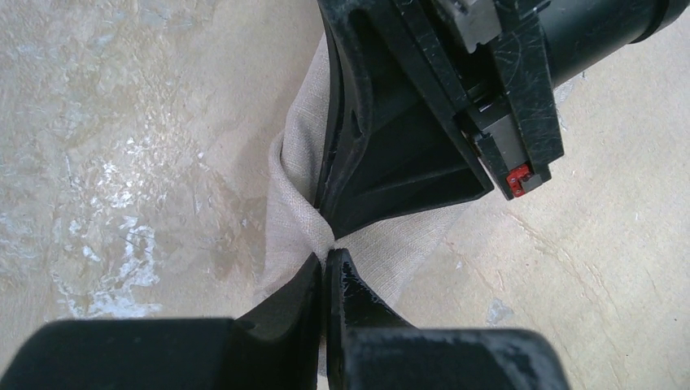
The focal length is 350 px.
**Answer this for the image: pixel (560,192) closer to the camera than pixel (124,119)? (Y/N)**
N

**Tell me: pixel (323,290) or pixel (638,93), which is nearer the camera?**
Pixel (323,290)

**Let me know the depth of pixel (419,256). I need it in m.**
0.189 meters

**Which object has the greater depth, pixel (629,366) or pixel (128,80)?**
Pixel (629,366)

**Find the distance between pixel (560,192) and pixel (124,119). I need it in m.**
0.241 meters

